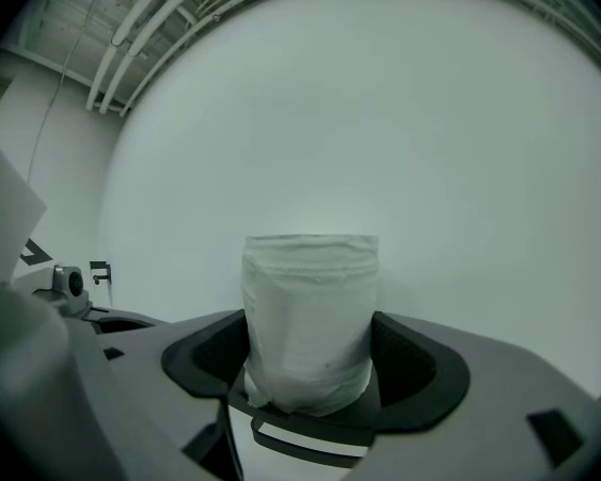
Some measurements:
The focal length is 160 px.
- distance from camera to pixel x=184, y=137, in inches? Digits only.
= 10.7
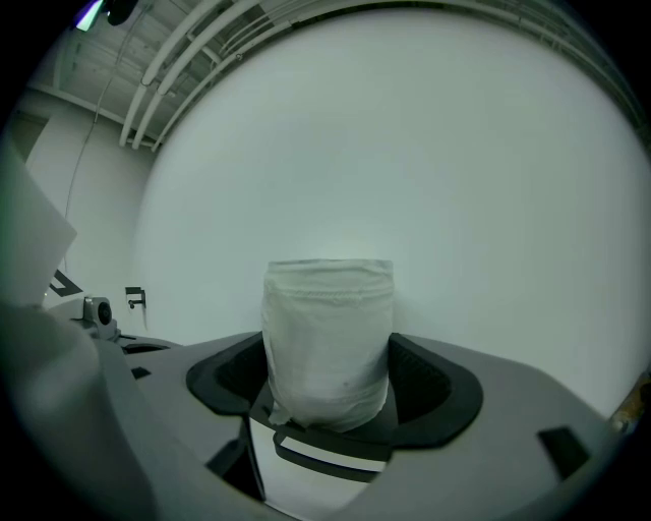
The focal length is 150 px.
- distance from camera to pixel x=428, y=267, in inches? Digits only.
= 5.4
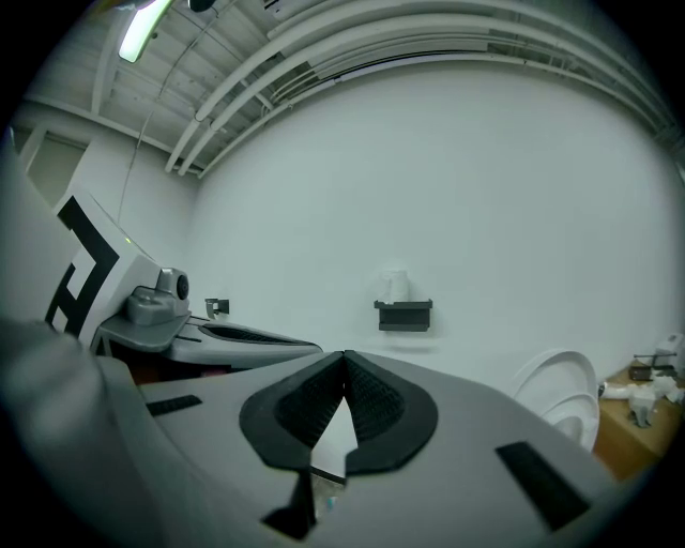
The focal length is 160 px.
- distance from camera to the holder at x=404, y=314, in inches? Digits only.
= 20.4
